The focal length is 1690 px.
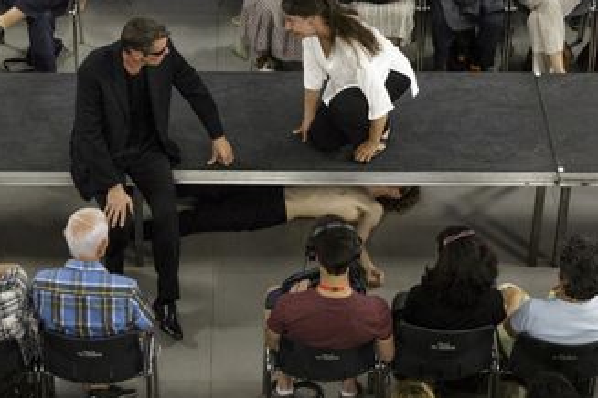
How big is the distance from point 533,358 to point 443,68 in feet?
9.98

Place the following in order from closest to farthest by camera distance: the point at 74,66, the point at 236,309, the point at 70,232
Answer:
the point at 70,232 < the point at 236,309 < the point at 74,66

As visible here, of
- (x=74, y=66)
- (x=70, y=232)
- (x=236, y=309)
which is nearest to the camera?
(x=70, y=232)

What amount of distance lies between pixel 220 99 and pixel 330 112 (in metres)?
0.68

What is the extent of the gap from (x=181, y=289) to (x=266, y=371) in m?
1.20

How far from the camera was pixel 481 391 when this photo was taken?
22.9 feet

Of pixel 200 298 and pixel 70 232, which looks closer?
pixel 70 232

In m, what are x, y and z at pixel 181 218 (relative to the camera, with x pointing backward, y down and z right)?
(-7.57, 0.09, -0.53)

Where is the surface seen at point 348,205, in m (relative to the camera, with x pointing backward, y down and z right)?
(-7.50, 0.03, 0.22)

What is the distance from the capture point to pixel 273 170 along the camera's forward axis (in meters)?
7.20

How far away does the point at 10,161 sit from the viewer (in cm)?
722

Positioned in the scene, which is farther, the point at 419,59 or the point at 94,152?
the point at 419,59

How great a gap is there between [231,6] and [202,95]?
271 cm

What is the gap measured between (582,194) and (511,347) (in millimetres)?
1991

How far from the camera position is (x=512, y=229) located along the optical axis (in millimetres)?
7939

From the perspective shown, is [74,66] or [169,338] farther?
[74,66]

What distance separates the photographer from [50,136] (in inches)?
293

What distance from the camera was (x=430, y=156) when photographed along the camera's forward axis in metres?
7.31

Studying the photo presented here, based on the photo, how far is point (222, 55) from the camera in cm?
922

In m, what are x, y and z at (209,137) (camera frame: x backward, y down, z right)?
(-7.44, -0.27, -0.39)

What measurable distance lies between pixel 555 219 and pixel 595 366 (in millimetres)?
1843

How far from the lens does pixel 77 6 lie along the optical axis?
8.94 m

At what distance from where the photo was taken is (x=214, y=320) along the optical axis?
7329mm
